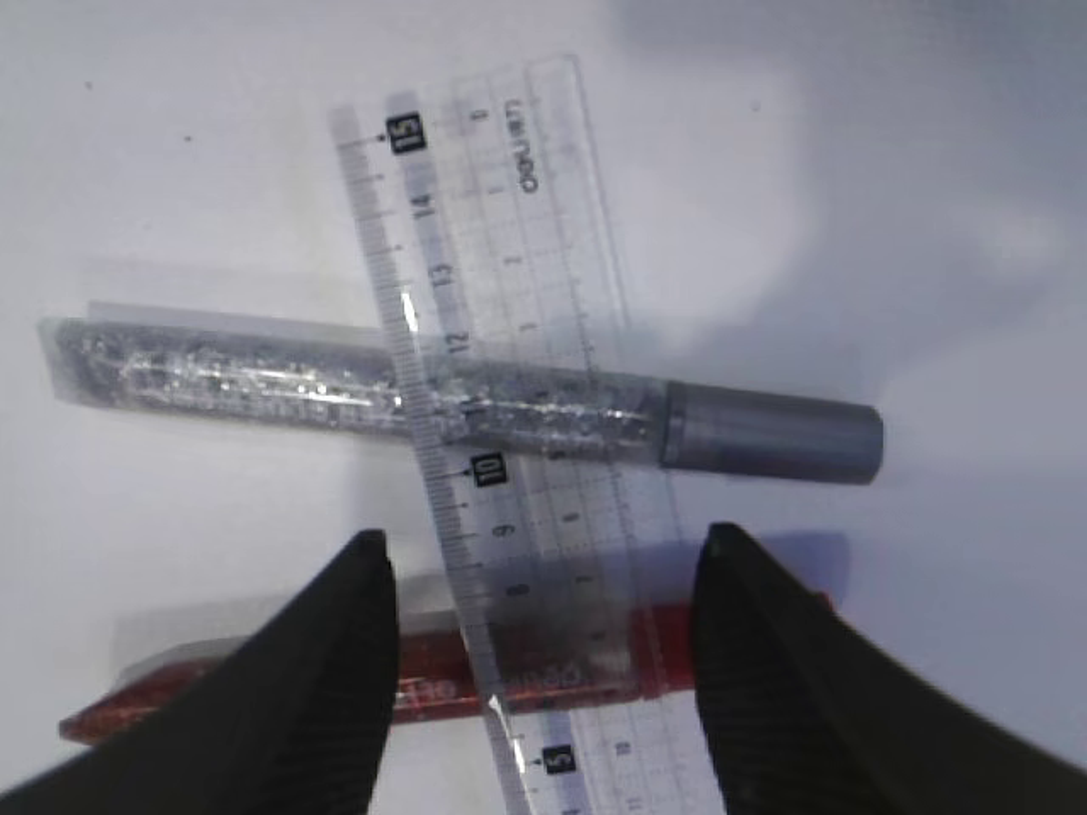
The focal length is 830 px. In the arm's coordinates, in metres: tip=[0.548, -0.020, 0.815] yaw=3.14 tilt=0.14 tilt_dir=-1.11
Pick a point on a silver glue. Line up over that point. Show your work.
Silver glue: pixel (459, 404)
Where the gripper would land: (541, 515)
Offset right in the picture ≈ -0.013 m
Offset up in the picture ≈ 0.018 m
Picture right, in the arm's axes = (cos(yaw), sin(yaw)) = (cos(3.14), sin(3.14)) = (-1.000, 0.002)
Picture up, in the arm's axes = (-sin(yaw), cos(yaw)) = (-0.002, -1.000)
Move = offset right * picture right + offset up * picture up = -0.013 * (-1.000, 0.002) + 0.018 * (-0.002, -1.000) = (0.013, -0.018) m
Goal = tip + move = (0.548, -0.020) + (0.013, -0.018) = (0.561, -0.038) m
Distance to move = sqrt(0.013^2 + (-0.018)^2) = 0.022 m
Lined up to begin with (within 0.02 m)? 0.022 >= 0.02, so no
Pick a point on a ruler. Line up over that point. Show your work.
Ruler: pixel (501, 423)
Where the gripper would land: (541, 515)
Offset right in the picture ≈ -0.006 m
Offset up in the picture ≈ 0.016 m
Picture right, in the arm's axes = (cos(yaw), sin(yaw)) = (cos(3.14), sin(3.14)) = (-1.000, 0.002)
Picture up, in the arm's axes = (-sin(yaw), cos(yaw)) = (-0.002, -1.000)
Move = offset right * picture right + offset up * picture up = -0.006 * (-1.000, 0.002) + 0.016 * (-0.002, -1.000) = (0.006, -0.016) m
Goal = tip + move = (0.548, -0.020) + (0.006, -0.016) = (0.554, -0.036) m
Distance to move = sqrt(0.006^2 + (-0.016)^2) = 0.017 m
Lined up to begin with (within 0.02 m)? 0.017 < 0.02, so yes
